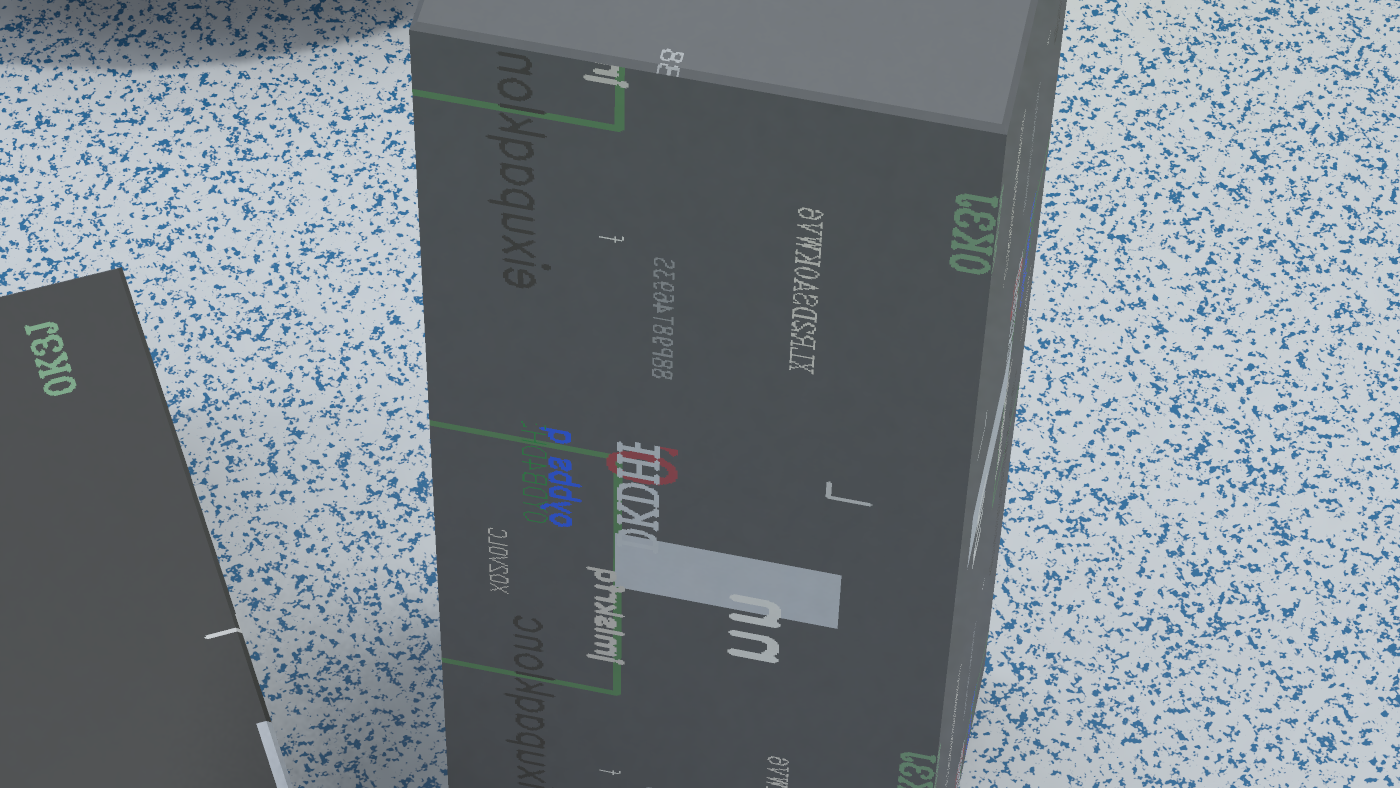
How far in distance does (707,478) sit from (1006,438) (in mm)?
84

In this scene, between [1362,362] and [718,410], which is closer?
[718,410]

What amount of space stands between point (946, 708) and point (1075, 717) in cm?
10.0

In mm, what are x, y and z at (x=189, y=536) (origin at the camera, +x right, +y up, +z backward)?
(-79, -22, -685)

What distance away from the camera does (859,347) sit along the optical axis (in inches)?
21.62

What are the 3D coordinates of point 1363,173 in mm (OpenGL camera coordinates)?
(118, 39, -786)

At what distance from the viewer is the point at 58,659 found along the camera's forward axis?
2.199 feet

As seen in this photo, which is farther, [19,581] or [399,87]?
[399,87]

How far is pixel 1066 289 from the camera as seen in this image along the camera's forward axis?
0.77 m

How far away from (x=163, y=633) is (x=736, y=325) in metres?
0.16

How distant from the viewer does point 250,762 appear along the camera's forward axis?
2.164 feet

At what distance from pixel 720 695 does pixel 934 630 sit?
39 millimetres

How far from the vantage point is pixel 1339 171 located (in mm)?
786

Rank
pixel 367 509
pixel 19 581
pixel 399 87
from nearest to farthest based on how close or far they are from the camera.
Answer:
pixel 19 581, pixel 367 509, pixel 399 87

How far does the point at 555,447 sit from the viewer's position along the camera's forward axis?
580 mm

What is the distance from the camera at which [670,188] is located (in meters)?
0.53

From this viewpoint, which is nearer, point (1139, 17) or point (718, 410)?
point (718, 410)

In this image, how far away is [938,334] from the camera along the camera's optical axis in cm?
54.4

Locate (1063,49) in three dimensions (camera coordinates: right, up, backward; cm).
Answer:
(6.6, 6.3, -80.2)

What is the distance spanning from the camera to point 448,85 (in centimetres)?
52.7

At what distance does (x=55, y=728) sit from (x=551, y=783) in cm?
7.7

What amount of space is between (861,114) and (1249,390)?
0.835 feet

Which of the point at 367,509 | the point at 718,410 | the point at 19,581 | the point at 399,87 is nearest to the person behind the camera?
the point at 718,410
